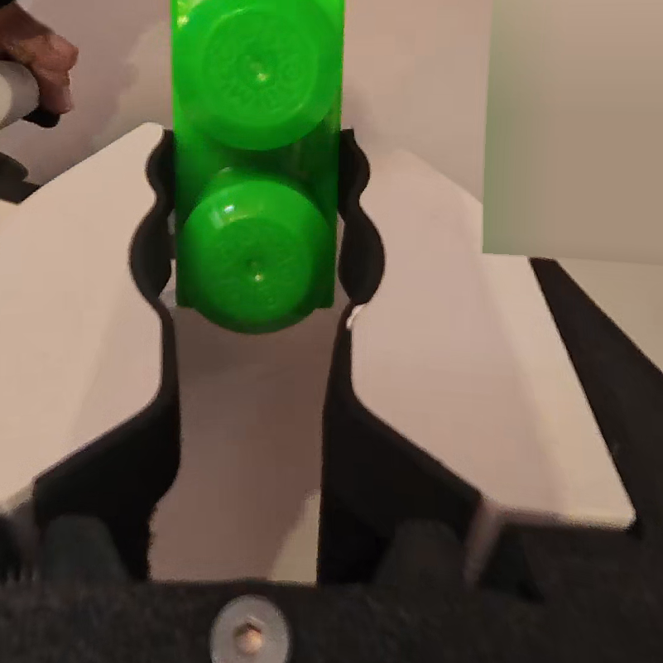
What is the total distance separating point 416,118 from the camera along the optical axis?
0.971ft

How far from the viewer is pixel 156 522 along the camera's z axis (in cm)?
33.3

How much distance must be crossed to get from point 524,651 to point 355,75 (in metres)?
0.279

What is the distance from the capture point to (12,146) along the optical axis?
324 millimetres

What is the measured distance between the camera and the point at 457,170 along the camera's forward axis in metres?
0.296

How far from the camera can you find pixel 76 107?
0.317 metres

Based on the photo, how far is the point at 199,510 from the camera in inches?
12.96

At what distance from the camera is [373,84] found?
0.297 metres

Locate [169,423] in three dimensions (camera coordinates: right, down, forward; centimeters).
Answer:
(-1.8, 0.9, 7.6)

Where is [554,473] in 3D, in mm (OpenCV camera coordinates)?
(21, 13, 73)

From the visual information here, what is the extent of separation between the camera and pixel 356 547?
1.045ft

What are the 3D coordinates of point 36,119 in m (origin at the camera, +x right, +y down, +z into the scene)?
(-0.117, -0.084, 0.242)

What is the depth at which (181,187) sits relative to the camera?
0.119 metres
